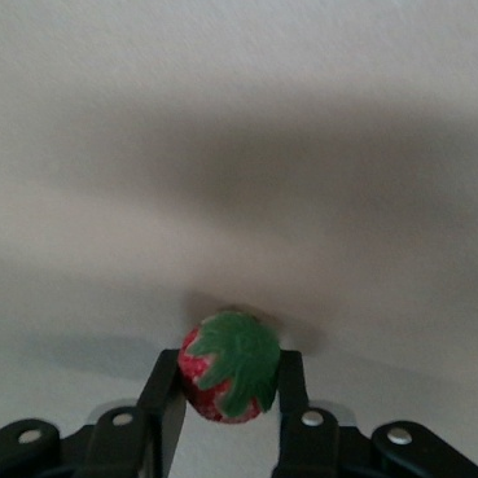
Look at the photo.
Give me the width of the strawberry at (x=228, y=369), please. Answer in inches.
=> 1.1in
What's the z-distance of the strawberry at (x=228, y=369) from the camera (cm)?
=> 13.6cm
